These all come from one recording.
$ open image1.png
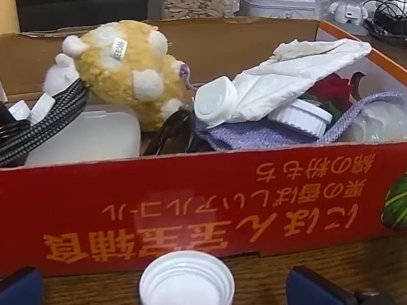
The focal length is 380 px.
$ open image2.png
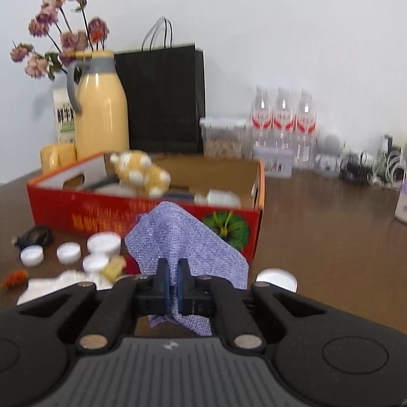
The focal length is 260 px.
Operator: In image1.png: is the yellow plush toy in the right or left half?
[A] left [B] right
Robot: [A] left
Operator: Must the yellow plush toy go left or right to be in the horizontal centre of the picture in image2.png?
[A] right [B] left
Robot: [A] right
